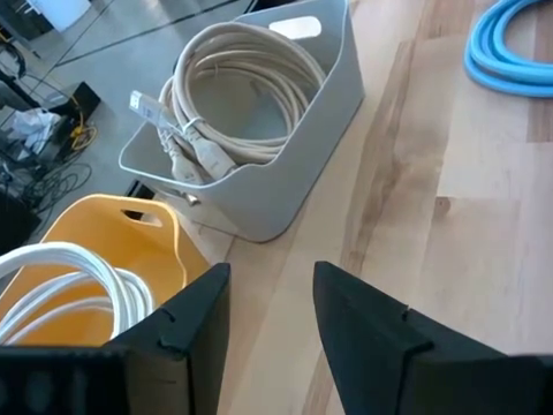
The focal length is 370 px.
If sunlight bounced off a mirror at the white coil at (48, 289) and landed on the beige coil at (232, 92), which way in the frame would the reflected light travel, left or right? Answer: right
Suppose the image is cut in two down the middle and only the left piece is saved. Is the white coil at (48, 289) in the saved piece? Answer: yes
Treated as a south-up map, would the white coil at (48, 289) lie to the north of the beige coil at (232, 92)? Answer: yes
